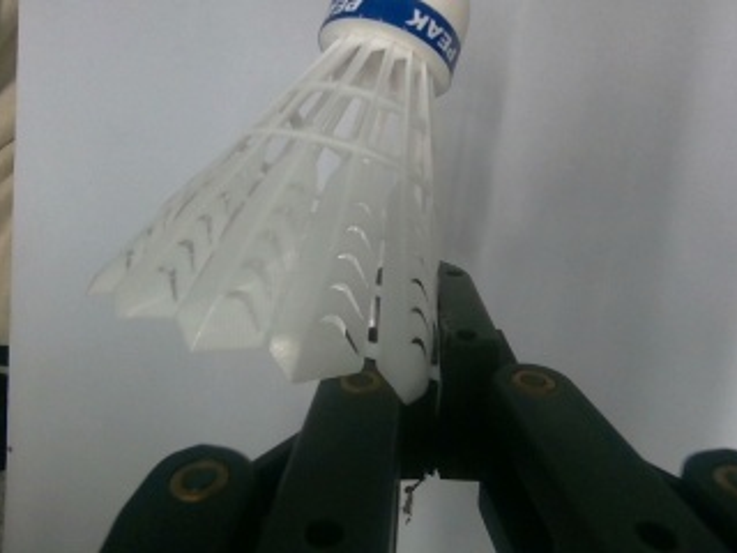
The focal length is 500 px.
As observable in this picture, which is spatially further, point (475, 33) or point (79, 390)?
point (79, 390)

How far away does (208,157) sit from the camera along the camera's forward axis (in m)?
0.170

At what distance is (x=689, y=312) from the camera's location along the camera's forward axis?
173 mm

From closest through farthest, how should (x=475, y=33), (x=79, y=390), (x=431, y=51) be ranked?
(x=431, y=51), (x=475, y=33), (x=79, y=390)

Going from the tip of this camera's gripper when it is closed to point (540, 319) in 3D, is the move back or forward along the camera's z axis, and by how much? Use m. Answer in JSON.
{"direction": "forward", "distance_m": 0.062}

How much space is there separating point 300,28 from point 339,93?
11.6 centimetres

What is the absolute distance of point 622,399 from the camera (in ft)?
0.582

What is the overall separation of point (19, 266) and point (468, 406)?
176 mm

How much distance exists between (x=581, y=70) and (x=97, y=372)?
0.650ft

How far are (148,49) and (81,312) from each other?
94mm

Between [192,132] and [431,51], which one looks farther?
[192,132]

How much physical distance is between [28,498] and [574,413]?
0.693ft

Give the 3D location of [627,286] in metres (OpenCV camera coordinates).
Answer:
(0.089, 0.004, 0.172)

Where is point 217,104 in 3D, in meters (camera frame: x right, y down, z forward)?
(-0.051, -0.058, 0.168)

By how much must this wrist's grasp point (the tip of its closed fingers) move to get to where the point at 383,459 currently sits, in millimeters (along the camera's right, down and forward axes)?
(-7, 15, -54)

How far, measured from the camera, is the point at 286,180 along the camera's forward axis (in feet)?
0.212

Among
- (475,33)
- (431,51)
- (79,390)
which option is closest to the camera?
(431,51)

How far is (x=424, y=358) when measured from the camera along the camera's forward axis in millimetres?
79

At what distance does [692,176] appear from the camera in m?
0.167

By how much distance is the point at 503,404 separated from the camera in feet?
0.222

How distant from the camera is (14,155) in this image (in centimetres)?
17.4

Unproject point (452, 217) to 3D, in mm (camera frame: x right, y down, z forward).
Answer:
(29, -20, 171)

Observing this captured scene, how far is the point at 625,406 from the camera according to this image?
0.178 metres

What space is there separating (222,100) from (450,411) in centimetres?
13.6

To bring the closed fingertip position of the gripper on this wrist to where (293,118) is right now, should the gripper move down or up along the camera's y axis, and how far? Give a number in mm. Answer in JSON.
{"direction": "up", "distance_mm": 28}

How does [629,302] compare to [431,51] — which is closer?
[431,51]

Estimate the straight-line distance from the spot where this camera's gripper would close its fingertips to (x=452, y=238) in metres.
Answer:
0.065
